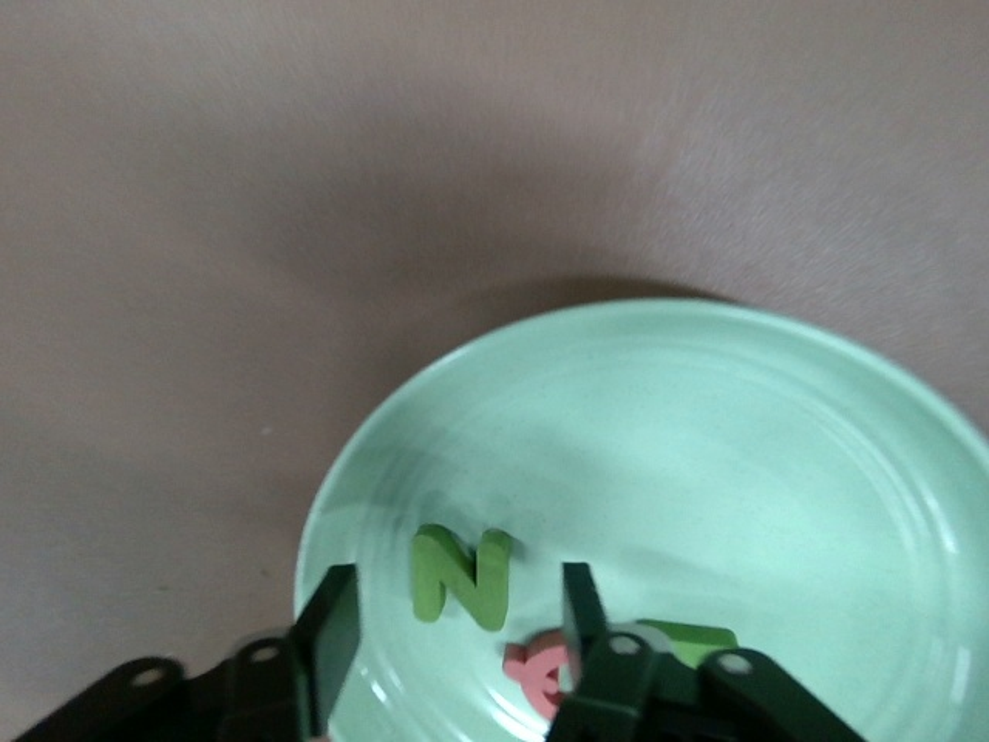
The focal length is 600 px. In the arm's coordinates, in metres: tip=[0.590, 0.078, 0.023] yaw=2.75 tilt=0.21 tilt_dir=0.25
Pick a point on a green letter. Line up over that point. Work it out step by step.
Green letter: pixel (459, 577)
Where the gripper would land: (470, 559)
Offset right in the picture: about -0.004 m
Offset up in the picture: about -0.007 m
Picture right, in the arm's axes = (cos(yaw), sin(yaw)) = (cos(2.75), sin(2.75)) = (-0.924, 0.382)
Picture up, in the arm's axes = (-sin(yaw), cos(yaw)) = (-0.382, -0.924)
Move = offset right * picture right + offset up * picture up = -0.004 * (-0.924, 0.382) + (-0.007) * (-0.382, -0.924) = (0.006, 0.005) m
Goal = tip + move = (0.590, 0.078) + (0.006, 0.005) = (0.596, 0.083) m
Distance to move = sqrt(0.006^2 + 0.005^2) = 0.008 m
Lined up before moving (within 0.02 m)? 0.008 < 0.02, so yes
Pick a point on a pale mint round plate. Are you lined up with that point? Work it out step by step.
Pale mint round plate: pixel (742, 466)
Where the gripper would land: (470, 559)
Offset right in the picture: about 0.076 m
Offset up in the picture: about 0.033 m
Picture right, in the arm's axes = (cos(yaw), sin(yaw)) = (cos(2.75), sin(2.75)) = (-0.924, 0.382)
Picture up, in the arm's axes = (-sin(yaw), cos(yaw)) = (-0.382, -0.924)
Move = offset right * picture right + offset up * picture up = 0.076 * (-0.924, 0.382) + 0.033 * (-0.382, -0.924) = (-0.083, -0.001) m
Goal = tip + move = (0.590, 0.078) + (-0.083, -0.001) = (0.507, 0.077) m
Distance to move = sqrt((-0.083)^2 + (-0.001)^2) = 0.083 m
Lined up (within 0.02 m)? 0.083 >= 0.02, so no
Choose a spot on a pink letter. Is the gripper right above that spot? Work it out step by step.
Pink letter: pixel (541, 674)
Where the gripper would land: (470, 559)
Offset right in the picture: about 0.021 m
Offset up in the picture: about -0.041 m
Picture right, in the arm's axes = (cos(yaw), sin(yaw)) = (cos(2.75), sin(2.75)) = (-0.924, 0.382)
Picture up, in the arm's axes = (-sin(yaw), cos(yaw)) = (-0.382, -0.924)
Move = offset right * picture right + offset up * picture up = 0.021 * (-0.924, 0.382) + (-0.041) * (-0.382, -0.924) = (-0.004, 0.046) m
Goal = tip + move = (0.590, 0.078) + (-0.004, 0.046) = (0.586, 0.124) m
Distance to move = sqrt((-0.004)^2 + 0.046^2) = 0.046 m
Lined up (within 0.02 m)? 0.046 >= 0.02, so no
